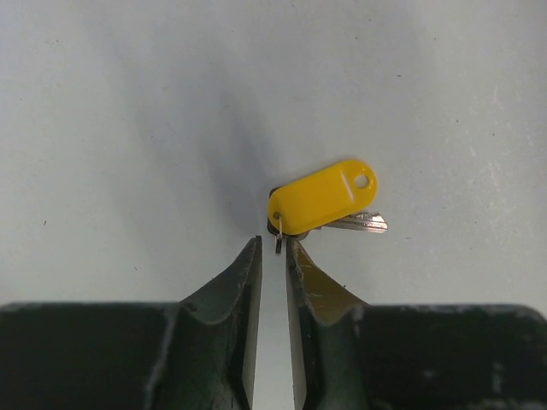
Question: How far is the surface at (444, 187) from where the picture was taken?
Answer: 13.5 centimetres

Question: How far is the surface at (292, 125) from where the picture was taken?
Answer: 14.0 centimetres

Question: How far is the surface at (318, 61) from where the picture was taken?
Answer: 13.2 centimetres

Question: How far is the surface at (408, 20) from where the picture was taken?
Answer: 12.4 centimetres

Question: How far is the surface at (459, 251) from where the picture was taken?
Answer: 14.0 centimetres

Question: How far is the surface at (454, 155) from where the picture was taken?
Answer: 13.2 centimetres

